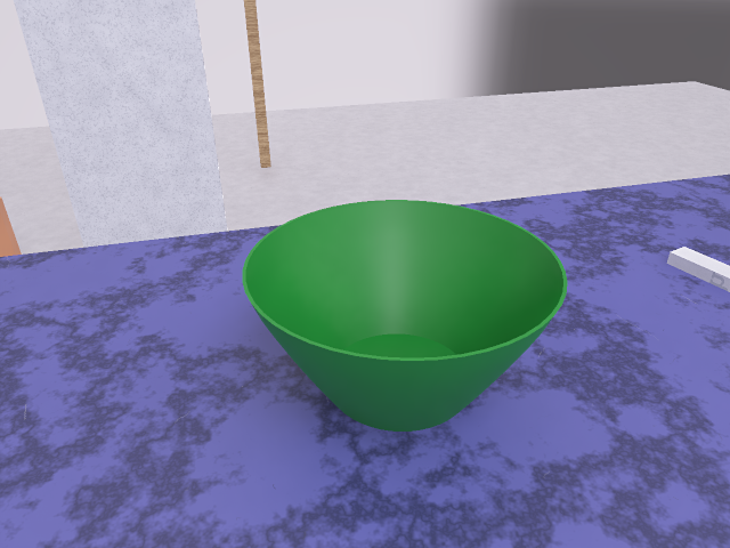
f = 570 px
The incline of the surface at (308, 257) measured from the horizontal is 64 deg.
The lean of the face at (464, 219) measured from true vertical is 20 deg.
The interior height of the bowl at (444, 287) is 81 millimeters.
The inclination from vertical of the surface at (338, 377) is 25 deg.
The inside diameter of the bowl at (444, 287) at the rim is 169 millimeters.
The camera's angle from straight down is 60 deg.
